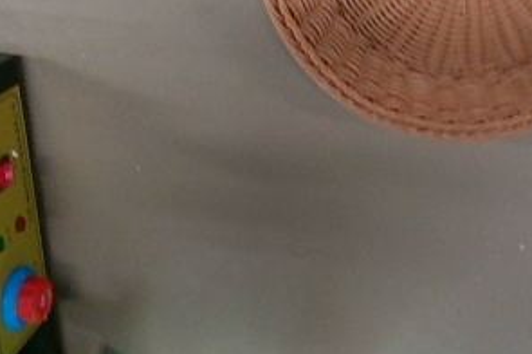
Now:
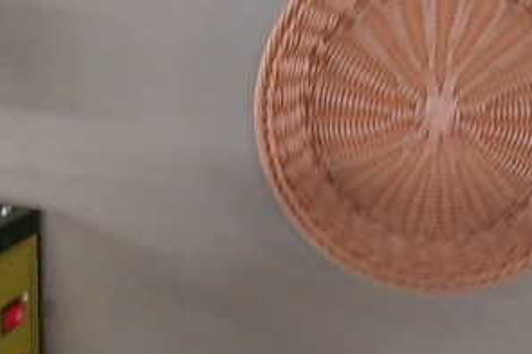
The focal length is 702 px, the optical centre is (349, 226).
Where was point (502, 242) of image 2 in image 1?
out of view
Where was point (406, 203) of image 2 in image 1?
[429, 37]
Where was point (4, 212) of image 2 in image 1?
out of view
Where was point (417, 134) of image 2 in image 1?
out of view
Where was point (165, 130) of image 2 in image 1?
out of view
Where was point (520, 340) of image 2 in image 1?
out of view
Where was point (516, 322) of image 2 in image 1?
out of view
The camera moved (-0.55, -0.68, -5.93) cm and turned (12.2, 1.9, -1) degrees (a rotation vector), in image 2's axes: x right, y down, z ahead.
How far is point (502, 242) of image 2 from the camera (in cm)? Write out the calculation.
Same point in image 1: out of view, so can't triangulate
Estimated depth ≈ 59.4 cm
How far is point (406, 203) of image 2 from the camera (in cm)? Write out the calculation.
Same point in image 1: (429, 37)
Lens distortion: small
Without the rotation = (429, 37) rotated by (-12.2, -1.9, 1) degrees = (405, 192)
Shift in y = 192 - 203 = -11 px
Pixels from centre = 192 - 226 = -34 px
Depth = (focal length * move down - pixels from centre * move ahead) / shift = (702 * (-0.68) - (-34) * (-5.93)) / (-11) = (-477.36 - 201.62) / (-11) = -678.98 / (-11) = 61.7 cm
